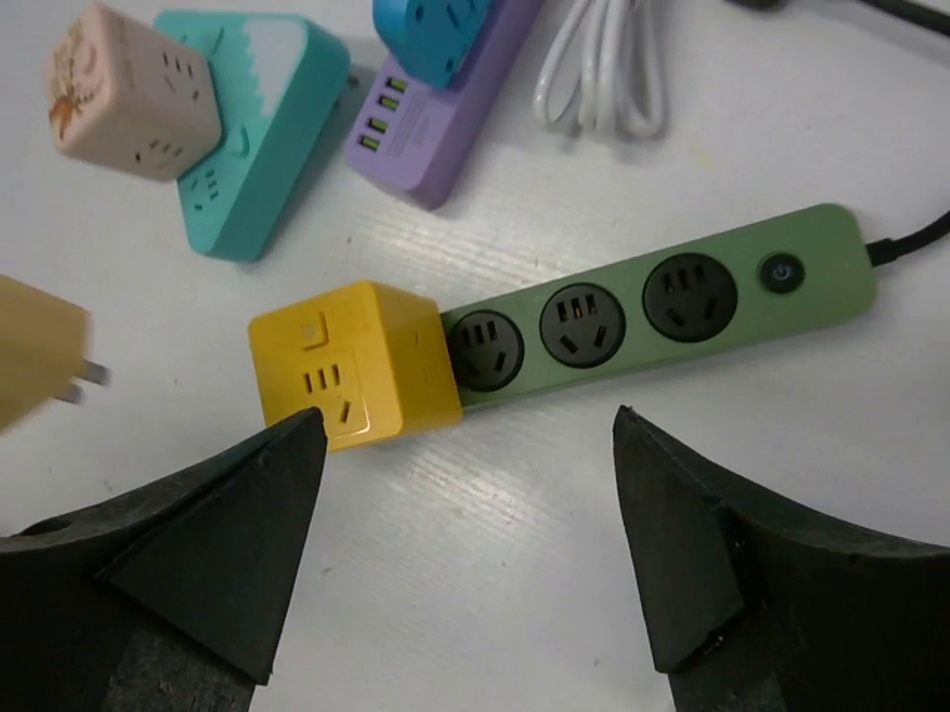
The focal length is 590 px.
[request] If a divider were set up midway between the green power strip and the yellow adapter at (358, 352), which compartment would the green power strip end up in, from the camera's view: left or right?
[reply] right
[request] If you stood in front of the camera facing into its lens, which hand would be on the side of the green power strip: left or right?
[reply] left
